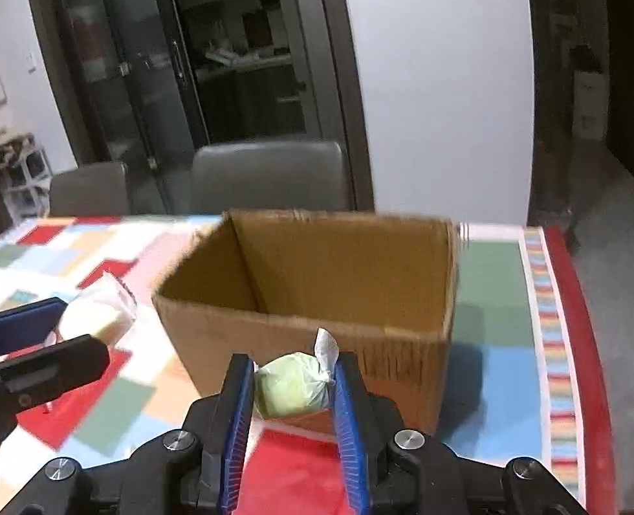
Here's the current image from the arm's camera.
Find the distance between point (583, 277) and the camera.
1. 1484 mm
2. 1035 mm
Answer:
1.
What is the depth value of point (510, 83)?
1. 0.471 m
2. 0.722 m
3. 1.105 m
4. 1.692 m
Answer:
3.
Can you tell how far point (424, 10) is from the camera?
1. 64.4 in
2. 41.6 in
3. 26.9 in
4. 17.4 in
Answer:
2.
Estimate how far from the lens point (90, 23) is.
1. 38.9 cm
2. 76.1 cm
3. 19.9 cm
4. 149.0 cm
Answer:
4.
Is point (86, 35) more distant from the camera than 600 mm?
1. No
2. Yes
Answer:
2.
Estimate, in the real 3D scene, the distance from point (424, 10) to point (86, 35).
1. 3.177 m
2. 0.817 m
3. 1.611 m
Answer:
3.
